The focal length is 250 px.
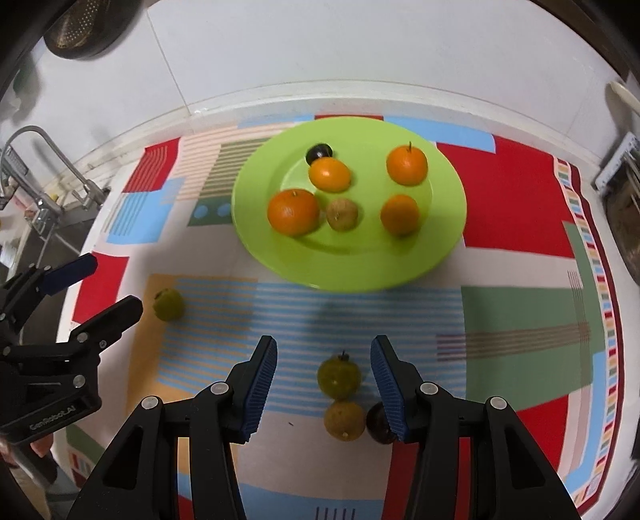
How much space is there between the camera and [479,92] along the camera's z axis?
0.651ft

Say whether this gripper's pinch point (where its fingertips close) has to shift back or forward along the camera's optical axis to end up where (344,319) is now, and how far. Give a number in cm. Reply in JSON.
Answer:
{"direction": "forward", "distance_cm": 4.7}

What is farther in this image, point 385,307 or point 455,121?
point 455,121

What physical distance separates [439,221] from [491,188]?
0.108m

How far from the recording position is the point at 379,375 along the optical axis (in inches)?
3.99

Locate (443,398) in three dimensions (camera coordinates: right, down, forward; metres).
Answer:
(0.041, 0.042, 0.070)

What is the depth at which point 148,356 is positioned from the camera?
0.173 metres

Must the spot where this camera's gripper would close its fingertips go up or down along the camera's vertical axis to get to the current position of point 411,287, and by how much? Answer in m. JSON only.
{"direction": "up", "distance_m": 0.027}

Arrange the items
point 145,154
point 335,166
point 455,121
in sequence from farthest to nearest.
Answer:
point 145,154, point 455,121, point 335,166

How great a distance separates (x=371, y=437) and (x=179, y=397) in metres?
0.152

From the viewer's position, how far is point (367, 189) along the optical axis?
0.217m

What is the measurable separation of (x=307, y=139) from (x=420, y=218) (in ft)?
0.499

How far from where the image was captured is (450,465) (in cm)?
4.2

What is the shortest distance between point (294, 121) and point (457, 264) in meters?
0.247

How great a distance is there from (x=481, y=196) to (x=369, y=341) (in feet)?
0.631

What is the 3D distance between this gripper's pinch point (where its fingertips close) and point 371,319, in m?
0.056

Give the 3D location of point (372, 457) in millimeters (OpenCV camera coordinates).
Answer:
(34, 125, 133)

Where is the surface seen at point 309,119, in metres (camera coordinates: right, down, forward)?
(-0.018, -0.191, 0.259)

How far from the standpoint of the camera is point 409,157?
192mm

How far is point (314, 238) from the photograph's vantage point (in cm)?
20.0

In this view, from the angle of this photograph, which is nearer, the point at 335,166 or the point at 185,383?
the point at 185,383

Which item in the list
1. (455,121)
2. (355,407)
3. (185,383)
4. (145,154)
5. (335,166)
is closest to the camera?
(355,407)

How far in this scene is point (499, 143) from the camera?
231mm

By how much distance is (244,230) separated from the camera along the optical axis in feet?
0.634

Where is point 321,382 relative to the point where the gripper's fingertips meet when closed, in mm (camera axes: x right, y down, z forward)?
(-3, 30, 14)

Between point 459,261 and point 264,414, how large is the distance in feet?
0.642

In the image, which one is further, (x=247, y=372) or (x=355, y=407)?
(x=355, y=407)
